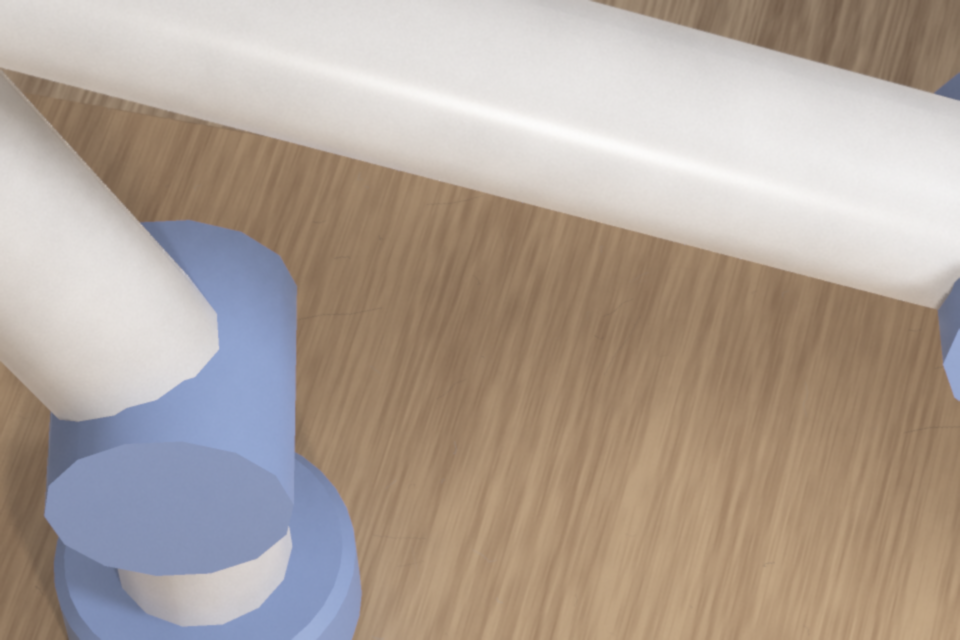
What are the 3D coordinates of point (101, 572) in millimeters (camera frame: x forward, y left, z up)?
(1319, 126, -84)

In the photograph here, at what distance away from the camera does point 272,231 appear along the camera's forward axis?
4.729 feet

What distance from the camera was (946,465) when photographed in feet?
4.49

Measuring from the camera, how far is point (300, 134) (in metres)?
1.07

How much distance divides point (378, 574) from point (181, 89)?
0.34 metres

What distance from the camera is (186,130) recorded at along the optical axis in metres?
1.47

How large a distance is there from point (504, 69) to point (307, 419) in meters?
0.35

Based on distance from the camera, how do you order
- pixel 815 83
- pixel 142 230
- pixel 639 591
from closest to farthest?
pixel 815 83, pixel 142 230, pixel 639 591

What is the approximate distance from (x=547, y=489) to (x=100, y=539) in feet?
0.64

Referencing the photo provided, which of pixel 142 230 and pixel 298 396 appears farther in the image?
pixel 298 396

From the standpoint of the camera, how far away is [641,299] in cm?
141.6

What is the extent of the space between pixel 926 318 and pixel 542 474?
0.493 feet

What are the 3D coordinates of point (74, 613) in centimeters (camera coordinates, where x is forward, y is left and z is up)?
(131.1, 13.4, -9.7)

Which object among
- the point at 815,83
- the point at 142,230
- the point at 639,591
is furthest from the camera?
the point at 639,591

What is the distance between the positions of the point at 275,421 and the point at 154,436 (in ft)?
0.14

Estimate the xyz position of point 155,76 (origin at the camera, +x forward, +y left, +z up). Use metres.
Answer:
(1.052, 0.086, 0.065)

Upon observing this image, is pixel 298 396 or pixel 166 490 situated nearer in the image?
pixel 166 490

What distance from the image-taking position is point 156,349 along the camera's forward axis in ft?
3.91

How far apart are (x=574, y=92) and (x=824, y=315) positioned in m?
0.36

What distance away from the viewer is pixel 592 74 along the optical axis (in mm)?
1068

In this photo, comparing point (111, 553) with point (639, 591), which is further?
point (639, 591)

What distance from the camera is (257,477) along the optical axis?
3.969 ft

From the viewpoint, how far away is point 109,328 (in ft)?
3.86
